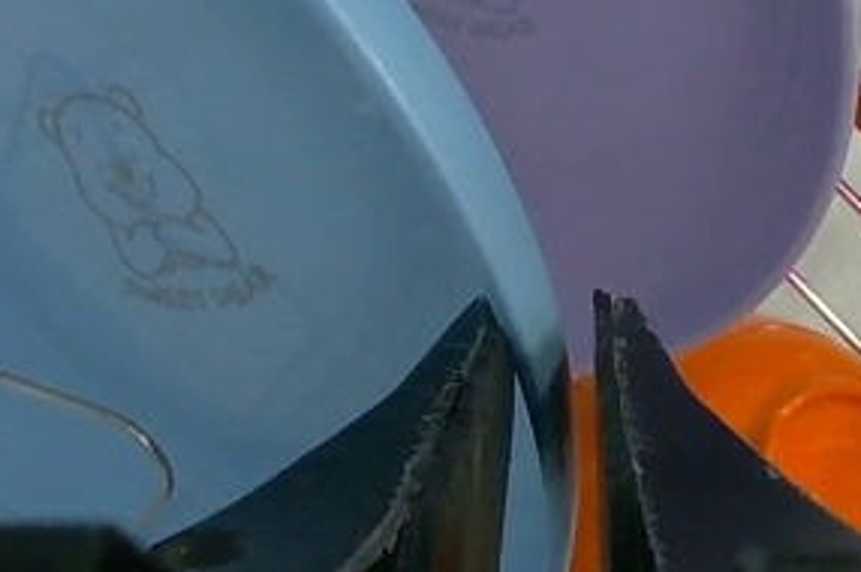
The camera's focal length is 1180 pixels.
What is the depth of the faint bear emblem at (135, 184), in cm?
19.1
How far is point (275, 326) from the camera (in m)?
0.193
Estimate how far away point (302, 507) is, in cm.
8.2
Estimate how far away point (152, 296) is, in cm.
20.7
